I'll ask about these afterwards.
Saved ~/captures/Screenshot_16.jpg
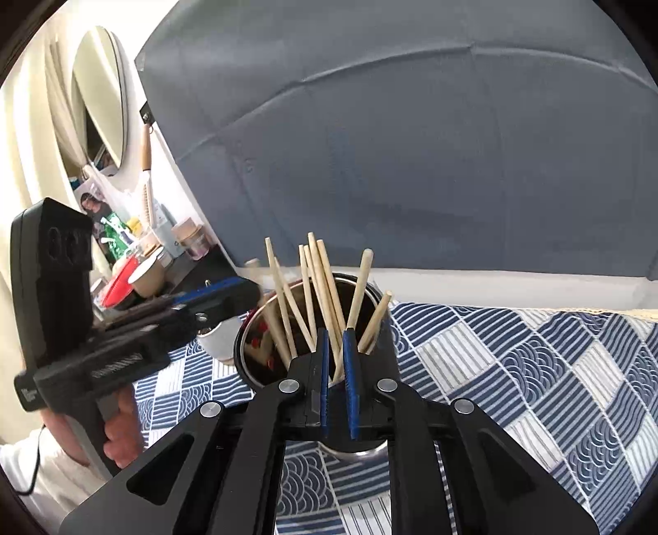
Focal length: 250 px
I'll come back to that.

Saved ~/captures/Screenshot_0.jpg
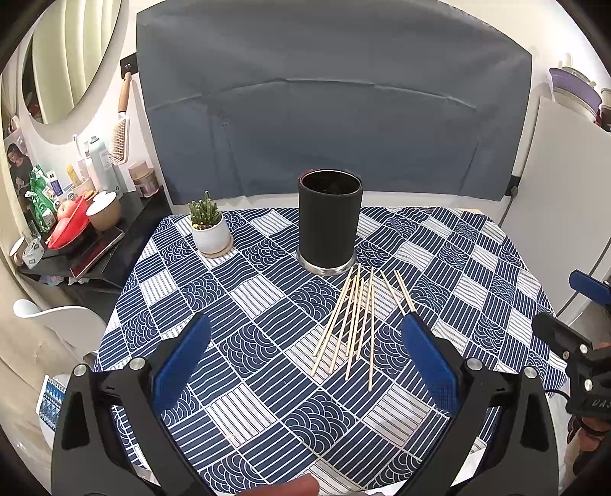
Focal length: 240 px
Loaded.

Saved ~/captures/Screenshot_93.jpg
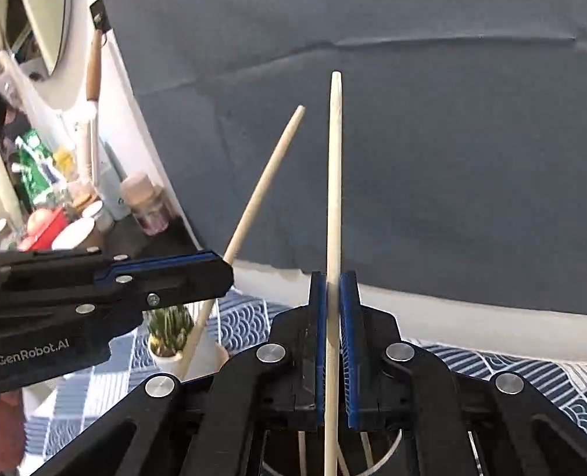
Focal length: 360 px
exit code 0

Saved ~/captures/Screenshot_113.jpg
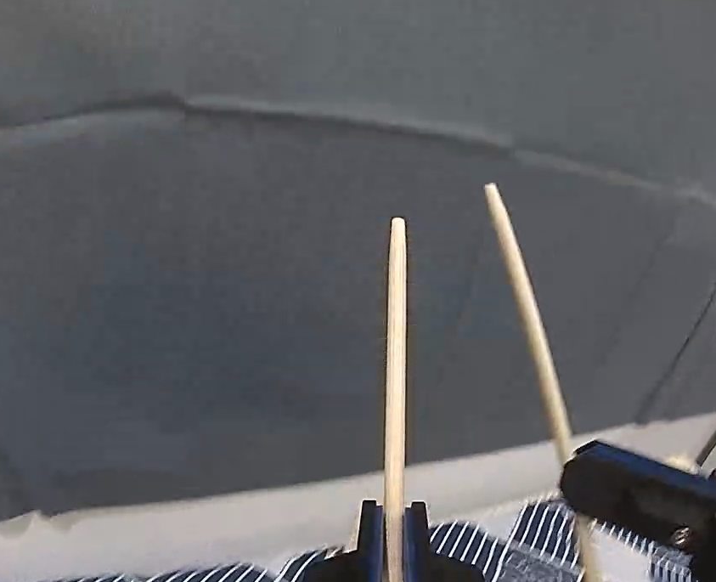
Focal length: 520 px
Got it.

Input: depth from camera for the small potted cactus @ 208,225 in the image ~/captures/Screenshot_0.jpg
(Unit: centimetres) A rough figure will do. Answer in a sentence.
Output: The small potted cactus @ 208,225 in the image ~/captures/Screenshot_0.jpg appears at a camera distance of 44 cm.
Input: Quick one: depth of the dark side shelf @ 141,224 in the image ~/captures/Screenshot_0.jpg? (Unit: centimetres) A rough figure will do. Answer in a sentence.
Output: The distance from the camera to the dark side shelf @ 141,224 in the image ~/captures/Screenshot_0.jpg is 50 cm.
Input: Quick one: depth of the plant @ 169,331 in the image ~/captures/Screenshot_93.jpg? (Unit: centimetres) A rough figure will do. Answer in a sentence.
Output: The depth at the plant @ 169,331 in the image ~/captures/Screenshot_93.jpg is 38 cm.
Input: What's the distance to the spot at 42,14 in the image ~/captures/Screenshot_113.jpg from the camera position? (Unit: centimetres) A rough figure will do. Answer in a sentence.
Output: The range from the camera to the spot at 42,14 in the image ~/captures/Screenshot_113.jpg is 21 cm.
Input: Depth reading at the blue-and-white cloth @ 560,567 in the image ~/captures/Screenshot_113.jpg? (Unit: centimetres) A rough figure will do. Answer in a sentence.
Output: The blue-and-white cloth @ 560,567 in the image ~/captures/Screenshot_113.jpg is at a depth of 40 cm.
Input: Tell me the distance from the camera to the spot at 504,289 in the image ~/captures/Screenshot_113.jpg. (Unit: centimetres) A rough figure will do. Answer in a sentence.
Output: The picture puts the spot at 504,289 in the image ~/captures/Screenshot_113.jpg at a depth of 40 cm.
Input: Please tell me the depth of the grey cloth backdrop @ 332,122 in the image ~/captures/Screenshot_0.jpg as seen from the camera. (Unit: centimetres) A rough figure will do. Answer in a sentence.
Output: In camera coordinates, the grey cloth backdrop @ 332,122 in the image ~/captures/Screenshot_0.jpg has a depth of 52 cm.
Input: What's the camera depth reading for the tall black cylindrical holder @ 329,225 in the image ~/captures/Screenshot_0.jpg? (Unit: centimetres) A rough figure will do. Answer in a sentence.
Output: From where the picture was taken, the tall black cylindrical holder @ 329,225 in the image ~/captures/Screenshot_0.jpg is about 37 cm away.
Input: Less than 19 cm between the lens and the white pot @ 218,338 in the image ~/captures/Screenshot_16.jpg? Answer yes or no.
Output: no
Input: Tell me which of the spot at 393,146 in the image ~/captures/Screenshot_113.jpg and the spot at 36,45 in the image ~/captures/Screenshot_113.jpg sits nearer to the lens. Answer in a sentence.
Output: Out of the spot at 393,146 in the image ~/captures/Screenshot_113.jpg and the spot at 36,45 in the image ~/captures/Screenshot_113.jpg, closest to the camera is the spot at 36,45 in the image ~/captures/Screenshot_113.jpg.
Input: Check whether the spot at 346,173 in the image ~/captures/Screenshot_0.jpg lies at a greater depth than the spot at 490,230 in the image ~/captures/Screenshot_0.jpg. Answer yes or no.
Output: no
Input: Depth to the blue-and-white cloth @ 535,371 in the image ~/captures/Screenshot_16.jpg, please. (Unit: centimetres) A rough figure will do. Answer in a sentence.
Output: Seen from the camera, the blue-and-white cloth @ 535,371 in the image ~/captures/Screenshot_16.jpg lies at a depth of 20 cm.
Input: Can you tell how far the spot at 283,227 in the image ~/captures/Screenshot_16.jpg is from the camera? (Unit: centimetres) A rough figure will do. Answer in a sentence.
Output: The z-distance from the camera to the spot at 283,227 in the image ~/captures/Screenshot_16.jpg is 46 cm.
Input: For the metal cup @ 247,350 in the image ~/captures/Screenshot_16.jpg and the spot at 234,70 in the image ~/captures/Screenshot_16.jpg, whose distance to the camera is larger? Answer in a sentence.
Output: Of the metal cup @ 247,350 in the image ~/captures/Screenshot_16.jpg and the spot at 234,70 in the image ~/captures/Screenshot_16.jpg, the more remote from the camera is the spot at 234,70 in the image ~/captures/Screenshot_16.jpg.
